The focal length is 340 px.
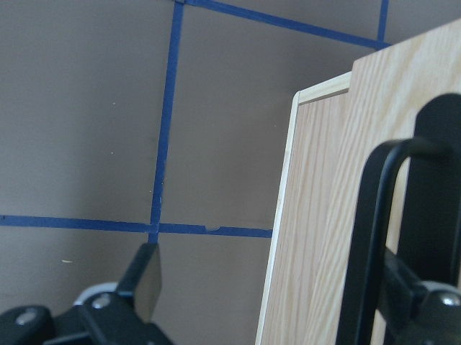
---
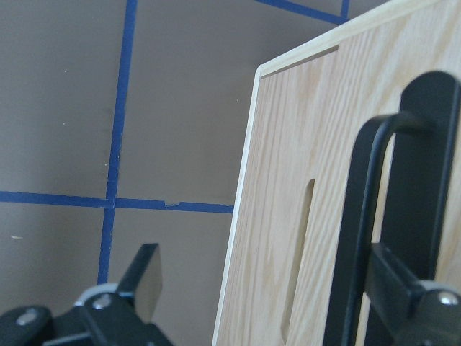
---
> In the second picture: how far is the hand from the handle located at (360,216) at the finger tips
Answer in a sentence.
The fingertips are 5cm from the handle located at (360,216).
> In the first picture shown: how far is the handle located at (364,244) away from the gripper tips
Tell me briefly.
About 5cm from the handle located at (364,244).
